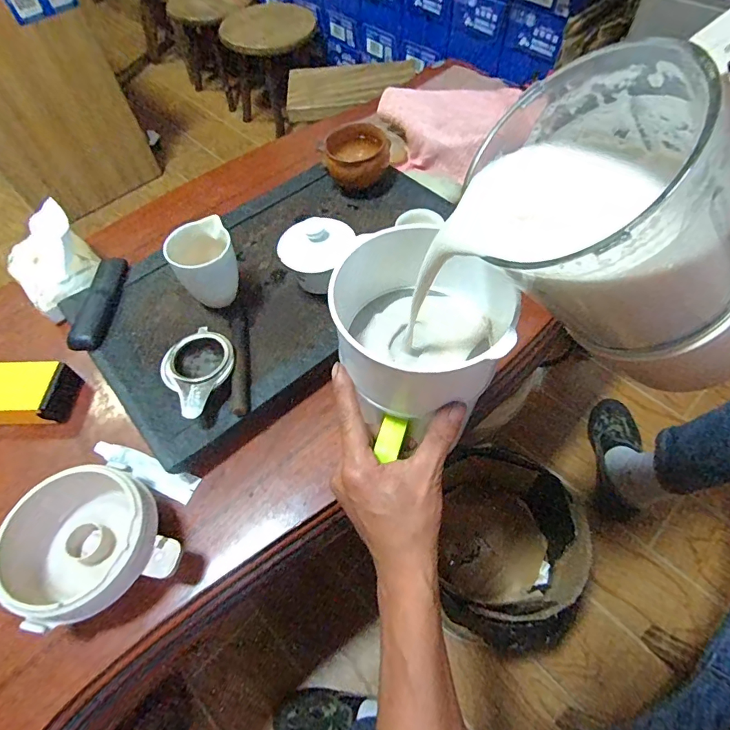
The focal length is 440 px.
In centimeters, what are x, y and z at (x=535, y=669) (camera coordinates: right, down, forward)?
(29.2, 52.2, 75.6)

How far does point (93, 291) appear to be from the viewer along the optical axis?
54.2 cm

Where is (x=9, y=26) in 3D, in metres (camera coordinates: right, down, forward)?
(-0.845, -0.804, 1.049)

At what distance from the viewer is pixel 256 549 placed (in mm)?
433

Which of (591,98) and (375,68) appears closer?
(591,98)

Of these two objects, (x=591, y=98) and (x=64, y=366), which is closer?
(x=591, y=98)

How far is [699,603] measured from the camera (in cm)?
78.8

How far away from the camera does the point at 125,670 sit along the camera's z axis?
395 mm

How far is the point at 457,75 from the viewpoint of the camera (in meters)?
0.90

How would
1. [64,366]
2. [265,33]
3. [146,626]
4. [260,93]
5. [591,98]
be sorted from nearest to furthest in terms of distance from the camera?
1. [591,98]
2. [146,626]
3. [64,366]
4. [265,33]
5. [260,93]

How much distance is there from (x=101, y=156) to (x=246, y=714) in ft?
4.76

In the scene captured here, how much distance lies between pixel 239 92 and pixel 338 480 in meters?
1.86

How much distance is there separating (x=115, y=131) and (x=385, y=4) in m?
0.87

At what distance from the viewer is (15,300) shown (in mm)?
606

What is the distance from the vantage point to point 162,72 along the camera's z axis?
6.067 ft

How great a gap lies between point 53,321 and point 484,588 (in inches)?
29.09

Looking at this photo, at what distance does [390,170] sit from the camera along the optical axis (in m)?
0.67

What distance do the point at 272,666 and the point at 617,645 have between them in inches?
23.48

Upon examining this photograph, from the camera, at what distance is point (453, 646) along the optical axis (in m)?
0.78

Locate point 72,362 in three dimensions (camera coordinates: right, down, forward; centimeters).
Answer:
(-36.0, -0.4, 54.3)

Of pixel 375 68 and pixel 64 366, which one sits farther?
pixel 375 68

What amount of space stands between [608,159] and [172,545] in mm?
454

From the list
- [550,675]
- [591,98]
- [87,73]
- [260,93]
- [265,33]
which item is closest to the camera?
[591,98]
